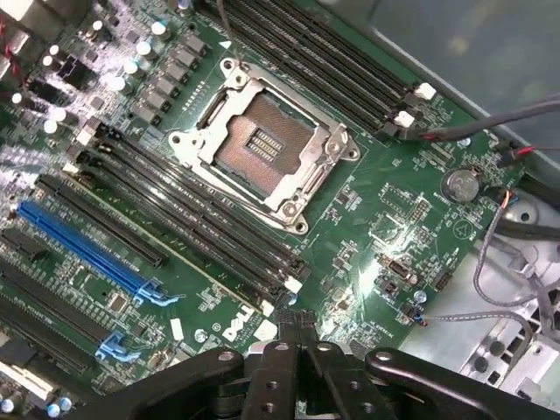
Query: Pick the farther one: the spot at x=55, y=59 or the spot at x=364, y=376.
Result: the spot at x=55, y=59
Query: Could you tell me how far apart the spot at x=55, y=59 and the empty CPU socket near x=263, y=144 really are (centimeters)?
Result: ~13.4 cm
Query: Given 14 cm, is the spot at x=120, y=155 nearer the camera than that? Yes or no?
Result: no
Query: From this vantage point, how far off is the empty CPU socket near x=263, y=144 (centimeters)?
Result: ~21.4 cm
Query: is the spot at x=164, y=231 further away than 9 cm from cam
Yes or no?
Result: yes
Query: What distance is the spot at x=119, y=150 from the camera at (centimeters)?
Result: ~21.2 cm
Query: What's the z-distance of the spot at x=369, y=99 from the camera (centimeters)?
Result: ~21.0 cm
